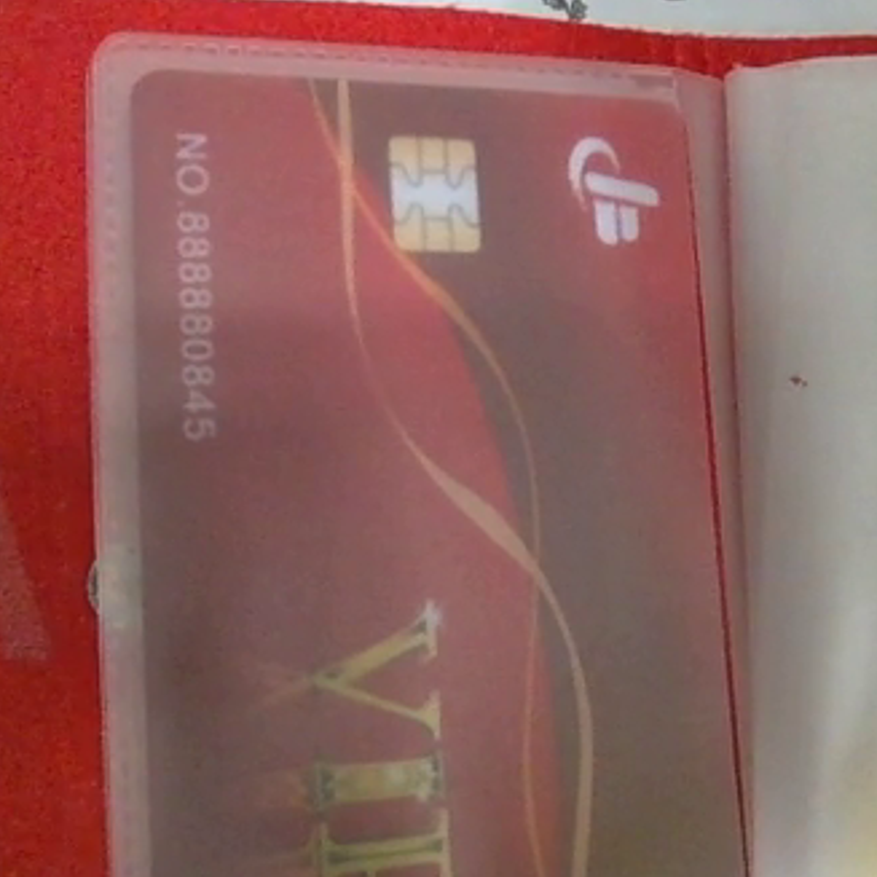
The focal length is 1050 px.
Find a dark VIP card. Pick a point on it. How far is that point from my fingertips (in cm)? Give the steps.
Where the fingertips would meet: pixel (407, 815), depth ≈ 9.4 cm
Dark VIP card: pixel (406, 352), depth ≈ 9.4 cm
Ahead = object depth - fingertip depth = 9.4 - 9.4 = 0.0 cm
Right of the fingertips ≈ 0.0 cm
Down from the fingertips ≈ -4.2 cm
Straight-line distance = √(ahead² + right² + down²) = √(0.0² + 0.0² + (-4.2)²) = 4.2 cm
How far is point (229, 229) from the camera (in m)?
0.09
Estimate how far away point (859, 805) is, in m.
0.10
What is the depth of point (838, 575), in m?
0.10
